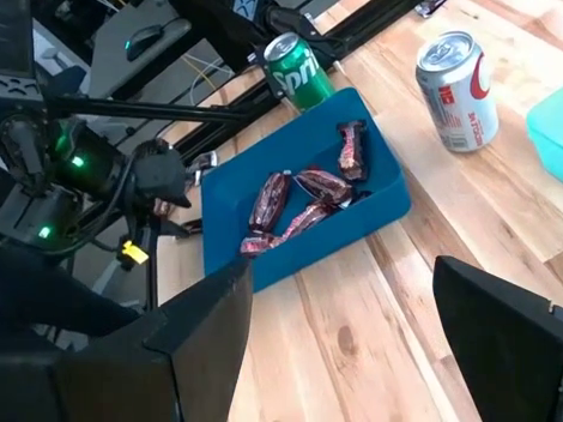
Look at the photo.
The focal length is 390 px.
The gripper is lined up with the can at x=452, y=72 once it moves 11.9 cm to the right and 4.6 cm up.
